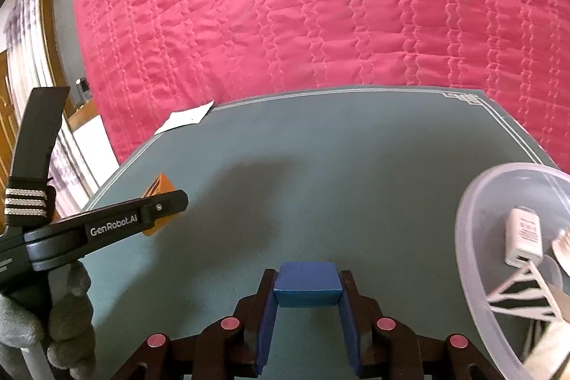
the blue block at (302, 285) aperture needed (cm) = 2.9
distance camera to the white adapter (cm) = 12.5
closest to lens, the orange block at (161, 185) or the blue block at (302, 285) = blue block
